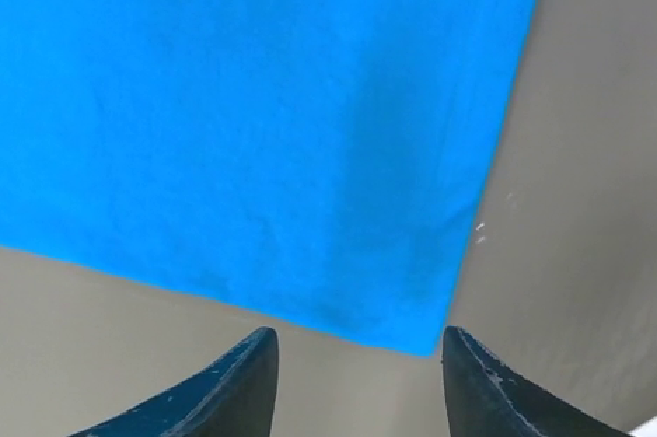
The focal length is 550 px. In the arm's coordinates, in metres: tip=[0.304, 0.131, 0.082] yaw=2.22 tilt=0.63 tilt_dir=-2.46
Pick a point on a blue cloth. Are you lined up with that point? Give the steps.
Blue cloth: at (247, 114)
Going straight down, the gripper lands at: (365, 271)
Offset right in the picture: about -0.043 m
Offset up in the picture: about 0.059 m
Picture right, in the arm's axes = (cos(yaw), sin(yaw)) = (cos(2.22), sin(2.22)) = (-0.605, 0.797)
Picture up, in the arm's axes = (-sin(yaw), cos(yaw)) = (-0.797, -0.605)
Move = offset right * picture right + offset up * picture up = -0.043 * (-0.605, 0.797) + 0.059 * (-0.797, -0.605) = (-0.021, -0.070) m
Goal = tip + move = (0.304, 0.131) + (-0.021, -0.070) = (0.283, 0.061) m
Length of the move = sqrt((-0.021)^2 + (-0.070)^2) = 0.073 m
Lined up (within 0.02 m)? 0.073 >= 0.02, so no
